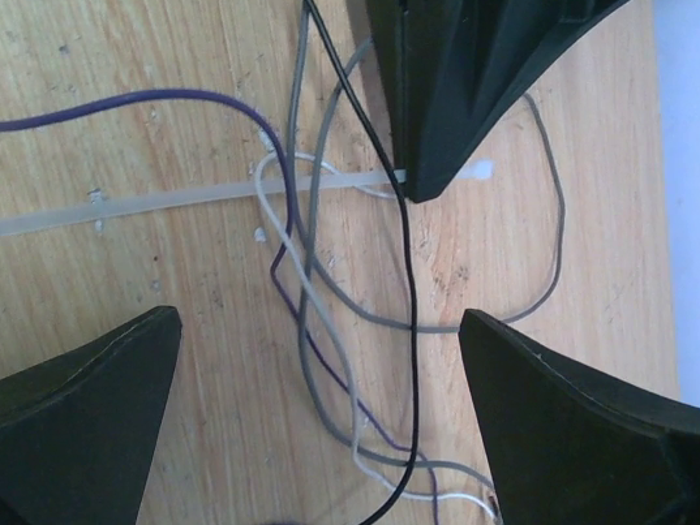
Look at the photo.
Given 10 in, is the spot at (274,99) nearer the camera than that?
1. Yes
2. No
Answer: 1
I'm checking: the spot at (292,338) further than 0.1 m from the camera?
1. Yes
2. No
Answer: 1
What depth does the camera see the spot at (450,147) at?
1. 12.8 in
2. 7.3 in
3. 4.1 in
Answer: 2
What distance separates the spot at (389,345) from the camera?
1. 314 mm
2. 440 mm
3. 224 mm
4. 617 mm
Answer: 3
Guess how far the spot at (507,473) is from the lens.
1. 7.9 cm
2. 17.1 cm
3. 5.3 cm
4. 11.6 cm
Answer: 4
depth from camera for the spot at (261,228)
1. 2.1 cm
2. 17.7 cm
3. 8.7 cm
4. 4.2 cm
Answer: 2
